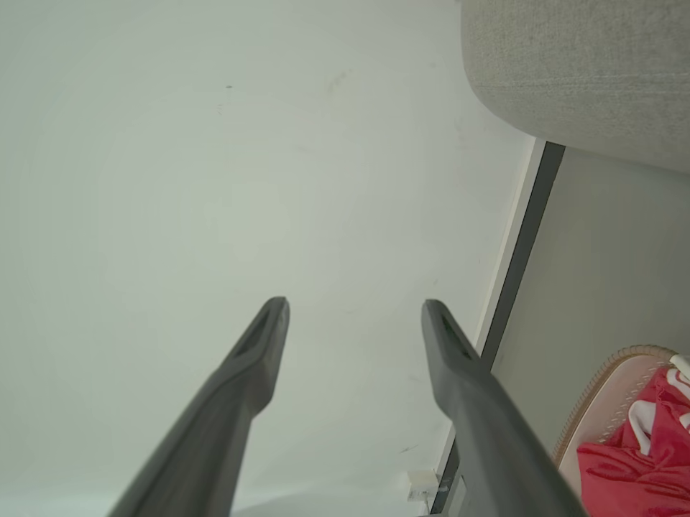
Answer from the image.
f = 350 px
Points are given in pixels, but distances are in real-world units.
Prompt: How far are the spot at x=74, y=453 and the spot at x=457, y=409 from each other?
Response: 110.8 cm

Prompt: Which is farther out, the spot at x=535, y=325 or the spot at x=363, y=140?
Response: the spot at x=535, y=325

Prompt: Estimate the real-world distance between the spot at x=363, y=140 and the spot at x=294, y=476.
Response: 91.5 cm

Prompt: Are the camera and the spot at x=74, y=453 more than 40 cm apart?
Response: yes

Prompt: What's the z-distance of the spot at x=129, y=120 from the camera?
Response: 56.8 cm

